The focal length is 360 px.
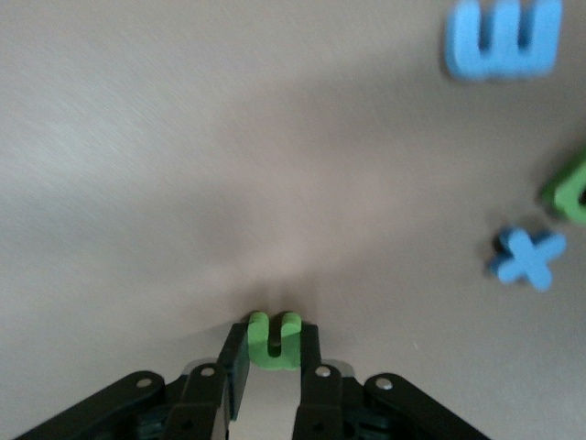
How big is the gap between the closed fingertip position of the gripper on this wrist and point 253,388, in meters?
0.020

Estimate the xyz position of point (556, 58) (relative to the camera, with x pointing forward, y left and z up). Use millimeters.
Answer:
(131, -97, 62)

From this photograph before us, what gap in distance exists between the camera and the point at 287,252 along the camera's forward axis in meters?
0.150

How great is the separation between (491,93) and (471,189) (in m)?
0.037

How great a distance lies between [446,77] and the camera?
0.132 m

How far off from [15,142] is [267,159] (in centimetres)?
9.7

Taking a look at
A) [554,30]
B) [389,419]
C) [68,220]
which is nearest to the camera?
[389,419]

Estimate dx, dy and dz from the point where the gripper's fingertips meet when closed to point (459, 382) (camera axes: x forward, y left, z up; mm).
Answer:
(6, -89, -15)

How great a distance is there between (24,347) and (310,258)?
0.449 ft

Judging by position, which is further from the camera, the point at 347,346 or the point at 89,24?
the point at 347,346

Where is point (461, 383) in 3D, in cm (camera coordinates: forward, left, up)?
(17.1, -8.0, -7.7)

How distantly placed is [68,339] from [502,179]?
201mm

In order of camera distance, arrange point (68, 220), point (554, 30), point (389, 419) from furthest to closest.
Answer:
point (68, 220) > point (554, 30) > point (389, 419)

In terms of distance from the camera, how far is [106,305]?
0.510 feet

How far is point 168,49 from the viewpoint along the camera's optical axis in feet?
0.418

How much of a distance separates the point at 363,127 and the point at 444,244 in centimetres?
6.1

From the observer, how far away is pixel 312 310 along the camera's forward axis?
15.8cm

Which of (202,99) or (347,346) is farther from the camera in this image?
(347,346)

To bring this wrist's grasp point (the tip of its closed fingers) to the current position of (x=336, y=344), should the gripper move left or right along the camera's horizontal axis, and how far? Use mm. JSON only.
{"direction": "right", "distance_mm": 29}

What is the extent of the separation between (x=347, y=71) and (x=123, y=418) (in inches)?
5.24

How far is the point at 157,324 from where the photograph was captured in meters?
0.159

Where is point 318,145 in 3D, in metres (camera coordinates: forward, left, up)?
(0.138, -0.009, 0.031)

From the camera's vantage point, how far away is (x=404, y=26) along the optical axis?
0.127 m

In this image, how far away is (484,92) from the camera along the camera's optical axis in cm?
13.4

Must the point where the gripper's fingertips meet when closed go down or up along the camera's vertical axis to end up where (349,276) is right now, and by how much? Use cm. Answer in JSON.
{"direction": "up", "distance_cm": 4.0}

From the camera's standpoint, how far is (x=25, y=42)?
0.126m
